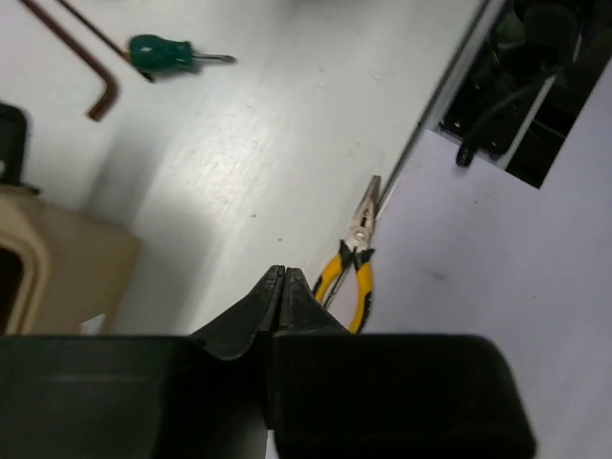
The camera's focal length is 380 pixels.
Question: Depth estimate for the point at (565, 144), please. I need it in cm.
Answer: About 36.4 cm.

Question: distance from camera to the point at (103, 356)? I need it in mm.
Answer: About 33 mm.

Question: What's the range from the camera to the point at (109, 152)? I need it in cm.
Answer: About 37.8 cm.

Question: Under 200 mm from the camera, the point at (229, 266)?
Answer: No.

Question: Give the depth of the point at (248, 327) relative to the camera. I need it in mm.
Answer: About 86 mm.

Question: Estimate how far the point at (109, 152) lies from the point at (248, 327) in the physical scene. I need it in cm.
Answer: About 35.8 cm.

